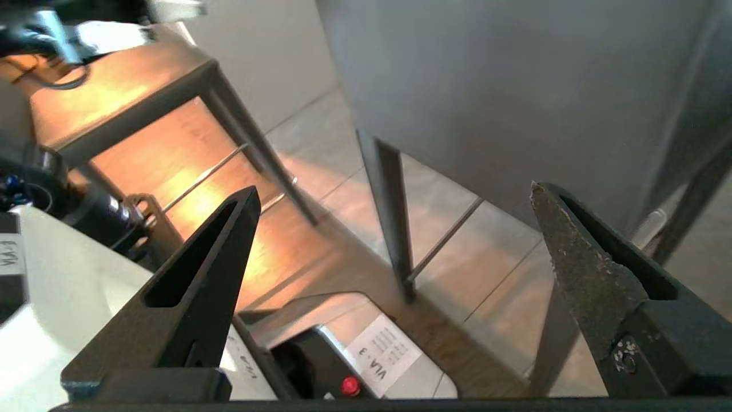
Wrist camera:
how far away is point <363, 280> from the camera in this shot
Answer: 964 millimetres.
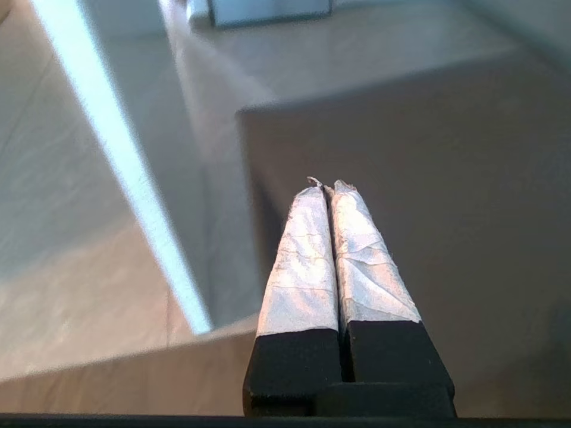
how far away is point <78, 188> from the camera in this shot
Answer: 1213 millimetres.
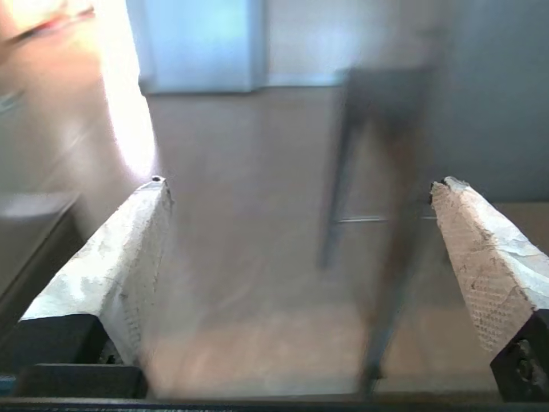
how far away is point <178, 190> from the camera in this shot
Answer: 1311 millimetres.
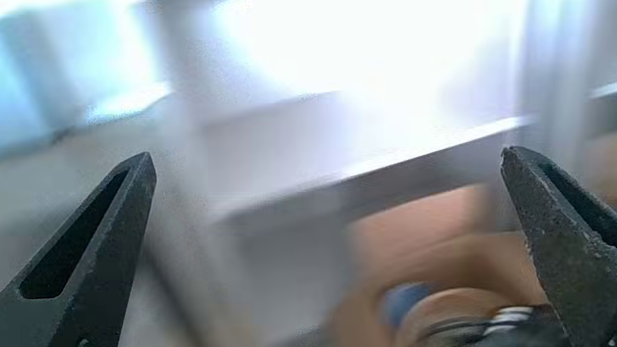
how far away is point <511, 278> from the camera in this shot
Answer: 752 millimetres.
